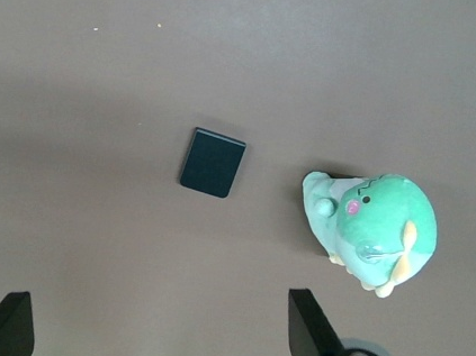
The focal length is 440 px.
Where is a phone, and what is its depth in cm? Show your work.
Position in the image: (212, 163)
Endpoints: (201, 192), (221, 135)
Size in the image = sqrt((221 - 201)**2 + (192 - 135)**2) = 60 px
Actual size ~ 8.6 cm
Distance = focal length * actual size / size in the image = 440 * 8.6 / 60 = 63.1 cm
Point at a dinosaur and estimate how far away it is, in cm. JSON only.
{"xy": [373, 228], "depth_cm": 45.2}
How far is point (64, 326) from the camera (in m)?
0.659
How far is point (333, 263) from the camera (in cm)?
64.2
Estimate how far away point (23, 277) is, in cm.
64.3
